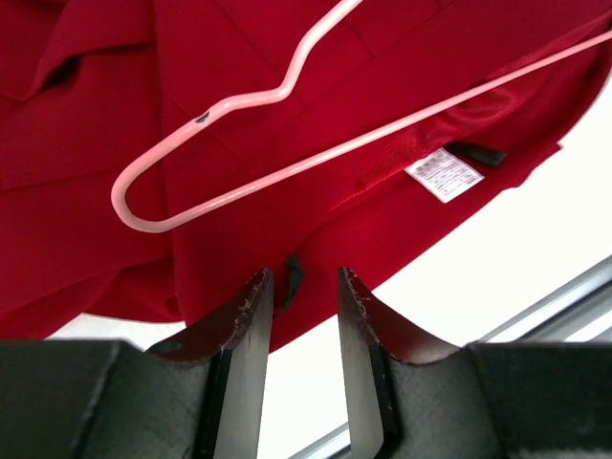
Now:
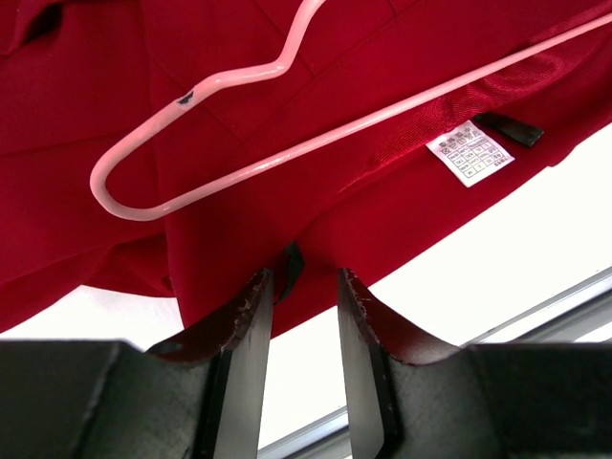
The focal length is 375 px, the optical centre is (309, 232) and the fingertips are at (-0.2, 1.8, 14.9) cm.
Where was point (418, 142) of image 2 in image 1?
[398, 166]
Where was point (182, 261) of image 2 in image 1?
[191, 278]
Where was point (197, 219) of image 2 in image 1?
[201, 236]
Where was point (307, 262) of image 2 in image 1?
[306, 273]
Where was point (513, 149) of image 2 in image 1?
[482, 169]
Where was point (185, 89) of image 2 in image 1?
[197, 114]
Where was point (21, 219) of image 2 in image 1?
[33, 247]
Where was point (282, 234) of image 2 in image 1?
[281, 248]
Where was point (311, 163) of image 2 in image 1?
[304, 183]
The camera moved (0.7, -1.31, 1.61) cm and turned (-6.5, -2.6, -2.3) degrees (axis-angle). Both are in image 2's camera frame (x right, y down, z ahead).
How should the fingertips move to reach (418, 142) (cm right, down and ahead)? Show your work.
Same point in image 1: (398, 166)
Lens distortion: small
Corrected for the turn = (398, 166) rotated by (6.5, 2.6, 2.3) degrees = (422, 124)
Disparity in y = 124 - 142 = -18 px
Pixels from centre = 124 - 232 = -108 px
Depth = (focal length * move down - pixels from centre * move ahead) / disparity = (375 * (-1.31) - (-108) * 1.61) / (-18) = (-491.25 - (-173.88)) / (-18) = -317.37 / (-18) = 17.6 cm
Right of the camera = (x - centre x) * depth / focal length = (418 - 309) * 17.6 / 375 = 5.1 cm
Down from the camera = (y - centre y) * depth / focal length = (142 - 232) * 17.6 / 375 = -4.2 cm
Offset = (right, down, depth) - fingertips = (5.1, -4.2, 17.6) - (-0.2, 1.8, 14.9) = (5.3, -6.0, 2.7) cm
Is that point where the fingertips would close? no
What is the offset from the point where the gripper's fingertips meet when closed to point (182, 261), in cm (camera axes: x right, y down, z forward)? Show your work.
Same point in image 1: (191, 278)
Lens distortion: small
Corrected for the turn = (191, 278) rotated by (6.5, 2.6, 2.3) degrees = (209, 231)
Disparity in y = 231 - 261 = -30 px
Pixels from centre = 231 - 232 = -1 px
Depth = (focal length * move down - pixels from centre * move ahead) / disparity = (375 * (-1.31) - (-1) * 1.61) / (-30) = (-491.25 - (-1.61)) / (-30) = -489.64 / (-30) = 16.3 cm
Right of the camera = (x - centre x) * depth / focal length = (182 - 309) * 16.3 / 375 = -5.5 cm
Down from the camera = (y - centre y) * depth / focal length = (261 - 232) * 16.3 / 375 = 1.3 cm
Offset = (right, down, depth) - fingertips = (-5.5, 1.3, 16.3) - (-0.2, 1.8, 14.9) = (-5.3, -0.5, 1.4) cm
Is that point where the fingertips would close? no
